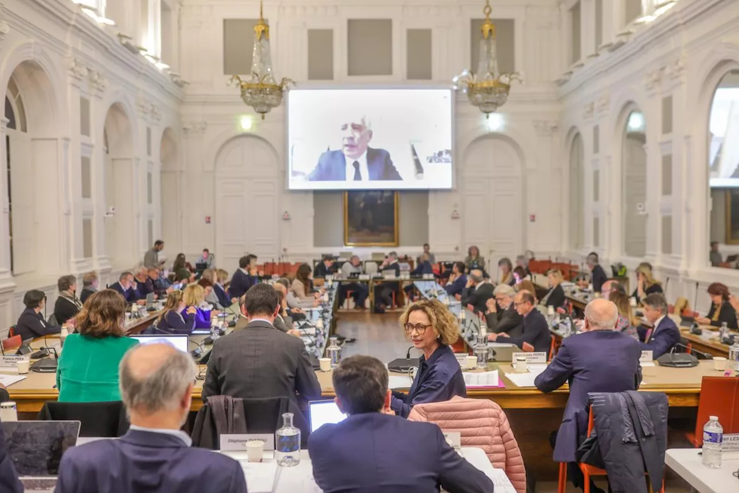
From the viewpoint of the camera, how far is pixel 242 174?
1871 cm

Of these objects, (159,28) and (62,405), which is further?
(159,28)

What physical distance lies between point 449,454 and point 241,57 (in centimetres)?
1722

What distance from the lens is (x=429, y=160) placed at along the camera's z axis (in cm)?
1804

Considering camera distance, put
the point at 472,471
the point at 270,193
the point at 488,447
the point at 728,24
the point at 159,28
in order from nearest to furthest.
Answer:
the point at 472,471, the point at 488,447, the point at 728,24, the point at 159,28, the point at 270,193

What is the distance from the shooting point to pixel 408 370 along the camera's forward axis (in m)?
5.32

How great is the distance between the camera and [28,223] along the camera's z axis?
10.8m

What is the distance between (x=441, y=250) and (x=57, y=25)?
10.9 m

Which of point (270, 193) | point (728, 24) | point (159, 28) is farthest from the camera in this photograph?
point (270, 193)

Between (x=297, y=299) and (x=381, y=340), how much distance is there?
226 centimetres

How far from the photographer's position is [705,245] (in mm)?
10994

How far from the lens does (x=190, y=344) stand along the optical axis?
268 inches

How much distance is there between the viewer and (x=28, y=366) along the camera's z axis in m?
5.43

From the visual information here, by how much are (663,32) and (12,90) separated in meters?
10.3

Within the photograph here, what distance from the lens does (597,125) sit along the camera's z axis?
1541cm

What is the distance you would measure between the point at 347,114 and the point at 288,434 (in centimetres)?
1522

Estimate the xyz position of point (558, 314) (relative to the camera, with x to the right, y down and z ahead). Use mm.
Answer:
(2264, 812, 8441)

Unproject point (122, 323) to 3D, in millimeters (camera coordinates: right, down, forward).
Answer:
(-1455, 453, 4161)

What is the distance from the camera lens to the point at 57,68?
10.7 meters

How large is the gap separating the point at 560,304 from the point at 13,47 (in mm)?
8058

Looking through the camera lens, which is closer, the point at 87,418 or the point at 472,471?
the point at 472,471

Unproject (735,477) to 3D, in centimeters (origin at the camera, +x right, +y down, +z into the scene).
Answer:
(165, 104, 318)

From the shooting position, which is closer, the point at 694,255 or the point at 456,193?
the point at 694,255
